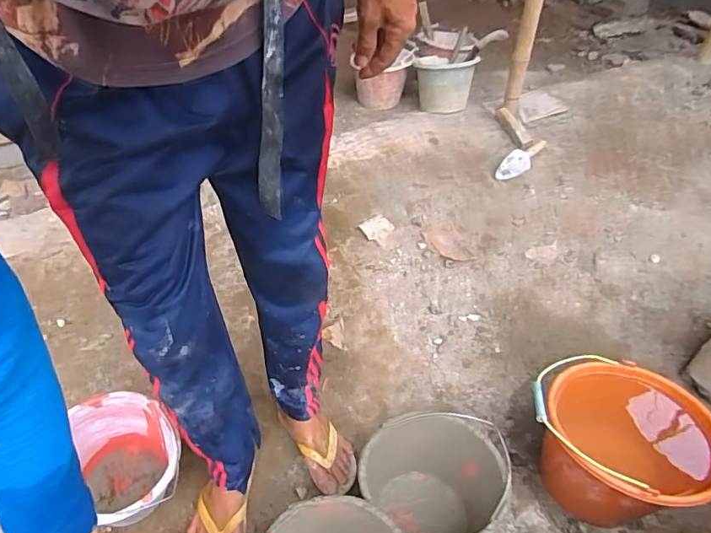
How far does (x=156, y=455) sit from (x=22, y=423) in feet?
2.282

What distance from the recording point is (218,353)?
69.0cm

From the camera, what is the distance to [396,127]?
202.9 centimetres

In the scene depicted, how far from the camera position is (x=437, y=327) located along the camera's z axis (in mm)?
1274

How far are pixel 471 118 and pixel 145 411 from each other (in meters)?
1.781

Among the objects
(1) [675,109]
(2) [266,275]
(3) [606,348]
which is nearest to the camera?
(2) [266,275]

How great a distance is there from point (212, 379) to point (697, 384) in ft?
3.580

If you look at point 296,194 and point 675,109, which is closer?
point 296,194

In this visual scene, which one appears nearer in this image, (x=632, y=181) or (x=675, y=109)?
(x=632, y=181)

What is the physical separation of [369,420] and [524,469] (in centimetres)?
31.9

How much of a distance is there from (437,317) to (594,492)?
0.557 meters

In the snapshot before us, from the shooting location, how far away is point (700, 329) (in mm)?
1271

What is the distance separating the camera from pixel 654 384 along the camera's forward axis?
0.939 metres

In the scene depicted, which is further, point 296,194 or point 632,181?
point 632,181

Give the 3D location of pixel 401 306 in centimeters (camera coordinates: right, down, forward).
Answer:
(11.6, 11.3, 132.4)

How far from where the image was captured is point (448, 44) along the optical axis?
226.7 centimetres

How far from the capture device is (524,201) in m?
1.723

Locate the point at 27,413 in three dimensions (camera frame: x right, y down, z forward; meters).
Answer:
(-0.242, 0.108, 0.326)

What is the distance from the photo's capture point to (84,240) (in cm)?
49.9

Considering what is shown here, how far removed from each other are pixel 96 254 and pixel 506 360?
0.977 metres

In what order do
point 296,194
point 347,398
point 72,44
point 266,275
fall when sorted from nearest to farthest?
point 72,44, point 296,194, point 266,275, point 347,398

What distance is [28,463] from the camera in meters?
0.332

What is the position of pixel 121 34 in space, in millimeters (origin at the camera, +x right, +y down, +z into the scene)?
(-200, -195, 416)
